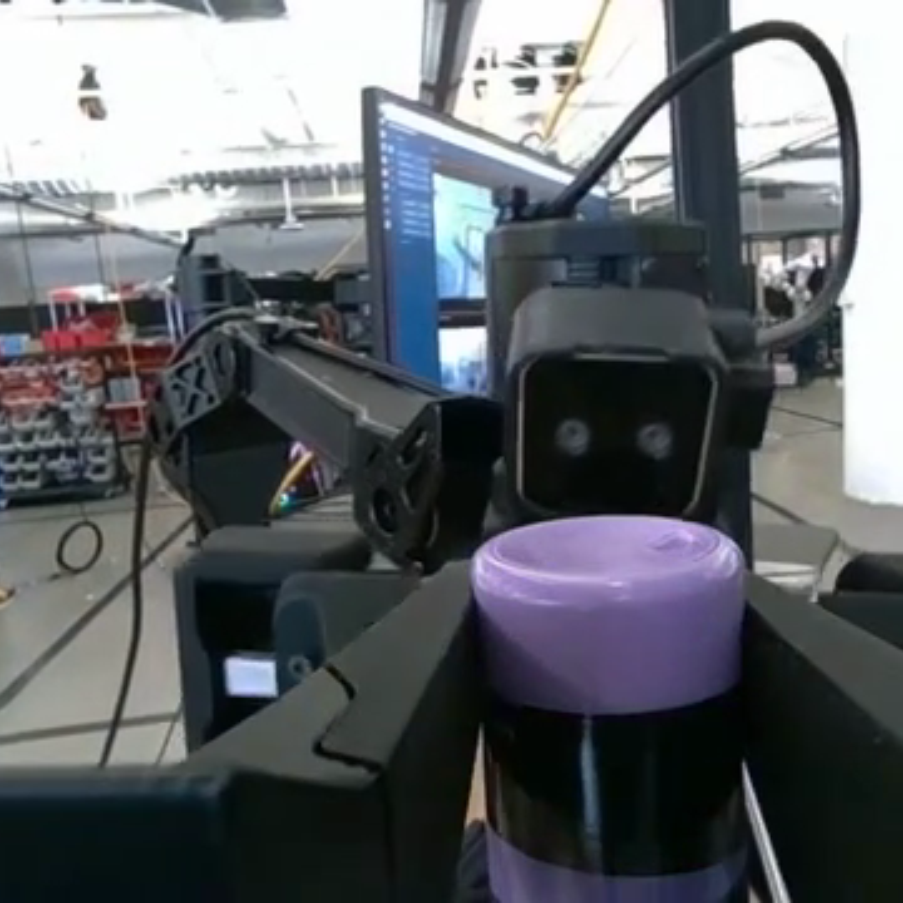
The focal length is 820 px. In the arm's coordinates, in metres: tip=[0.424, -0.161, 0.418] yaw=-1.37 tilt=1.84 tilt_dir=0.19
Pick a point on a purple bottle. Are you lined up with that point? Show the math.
Purple bottle: at (613, 678)
Going straight down, the gripper lands at: (604, 600)
Error right in the picture ≈ -0.001 m
Error up in the picture ≈ -0.022 m
Picture right, in the arm's axes = (cos(yaw), sin(yaw)) = (cos(-1.37), sin(-1.37)) = (0.199, -0.980)
Picture up, in the arm's axes = (-sin(yaw), cos(yaw)) = (0.980, 0.199)
Move = error right · picture right + error up · picture up = -0.001 · (0.199, -0.980) + (-0.022) · (0.980, 0.199) = (-0.022, -0.003) m
New position = tip + move = (0.424, -0.161) + (-0.022, -0.003) = (0.402, -0.164) m
Distance to move = √((-0.022)² + (-0.003)²) = 0.022 m
Lined up (within 0.02 m)? 0.022 ≥ 0.02, so no
